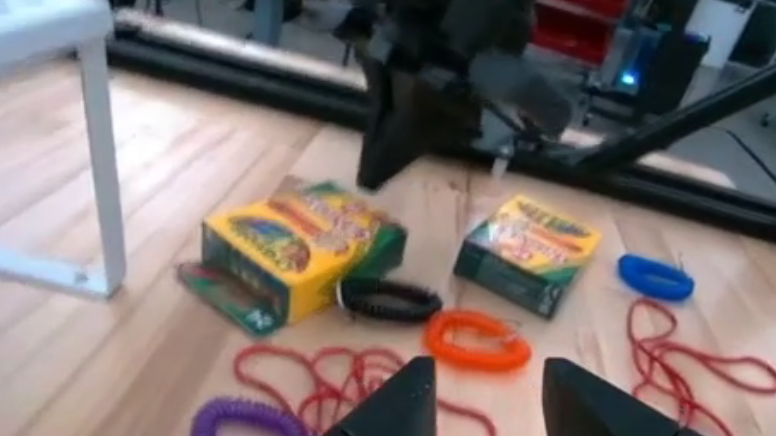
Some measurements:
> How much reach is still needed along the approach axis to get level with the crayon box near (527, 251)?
approximately 25.0 cm
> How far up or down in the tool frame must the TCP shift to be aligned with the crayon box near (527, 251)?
down: 4.4 cm
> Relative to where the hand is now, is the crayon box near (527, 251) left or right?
right
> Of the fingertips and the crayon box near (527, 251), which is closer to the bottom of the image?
the fingertips
